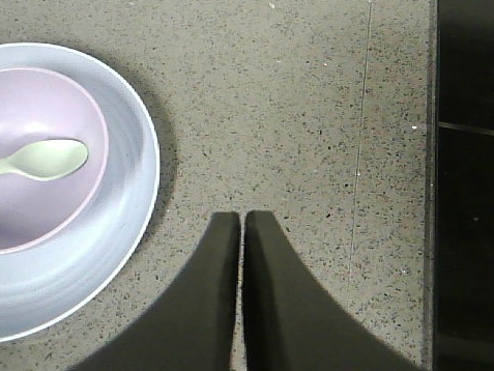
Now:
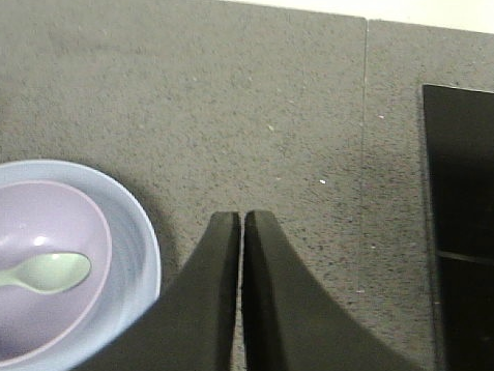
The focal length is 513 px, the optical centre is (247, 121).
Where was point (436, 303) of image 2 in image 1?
[431, 184]
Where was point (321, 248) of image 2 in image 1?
[320, 132]
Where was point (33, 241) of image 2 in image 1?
[26, 128]
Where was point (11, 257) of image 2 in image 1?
[7, 143]
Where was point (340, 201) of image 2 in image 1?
[342, 85]
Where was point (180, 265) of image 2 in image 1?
[179, 151]
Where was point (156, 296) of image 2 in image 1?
[156, 183]
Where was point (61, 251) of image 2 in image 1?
[57, 137]
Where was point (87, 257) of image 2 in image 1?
[84, 143]
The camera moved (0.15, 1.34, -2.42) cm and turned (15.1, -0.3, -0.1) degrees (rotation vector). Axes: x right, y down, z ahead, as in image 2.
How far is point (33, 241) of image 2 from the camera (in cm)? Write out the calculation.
Match in image 1: (26, 128)
Lens distortion: small
Corrected for the turn = (26, 128) rotated by (-15.1, 0.3, 0.1) degrees = (20, 266)
Disparity in y = 266 - 241 = 25 px
Pixels from centre = 266 - 121 = 145 px
Depth = (focal length × move down - pixels from centre × move ahead) / disparity = (513 × 1.34 - 145 × (-2.42)) / 25 = (687.42 - (-350.9)) / 25 = 1038.32 / 25 = 41.5 cm
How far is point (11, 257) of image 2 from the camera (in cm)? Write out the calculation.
Match in image 1: (7, 143)
Lens distortion: small
Corrected for the turn = (7, 143) rotated by (-15.1, 0.3, 0.1) degrees = (-1, 283)
Disparity in y = 283 - 257 = 26 px
Pixels from centre = 283 - 121 = 162 px
Depth = (focal length × move down - pixels from centre × move ahead) / disparity = (513 × 1.34 - 162 × (-2.42)) / 26 = (687.42 - (-392.04)) / 26 = 1079.46 / 26 = 41.5 cm
